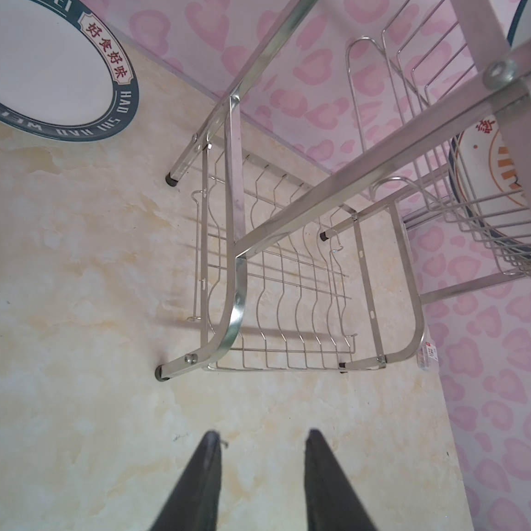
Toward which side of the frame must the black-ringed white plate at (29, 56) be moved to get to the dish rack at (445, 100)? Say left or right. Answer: right
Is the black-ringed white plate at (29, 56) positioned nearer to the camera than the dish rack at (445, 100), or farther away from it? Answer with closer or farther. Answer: farther
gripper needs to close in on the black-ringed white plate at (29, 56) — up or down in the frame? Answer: up
